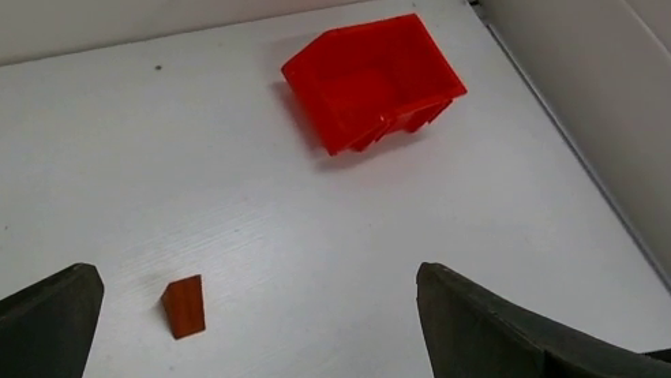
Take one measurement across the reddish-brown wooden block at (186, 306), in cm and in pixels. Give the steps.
Actual span ≈ 3.1 cm
Endpoints: (167, 312), (202, 302)
Span in the image = √((202 − 167)² + (312 − 302)²) = 36 px
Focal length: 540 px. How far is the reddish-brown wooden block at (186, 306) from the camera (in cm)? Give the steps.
Distance = focal length × actual span / span in the image = 540 × 3.1 / 36 = 46.5 cm
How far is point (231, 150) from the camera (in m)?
0.566
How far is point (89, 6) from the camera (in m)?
0.499
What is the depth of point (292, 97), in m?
0.624
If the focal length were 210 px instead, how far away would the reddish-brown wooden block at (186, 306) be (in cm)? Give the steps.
Distance = focal length × actual span / span in the image = 210 × 3.1 / 36 = 18.1 cm
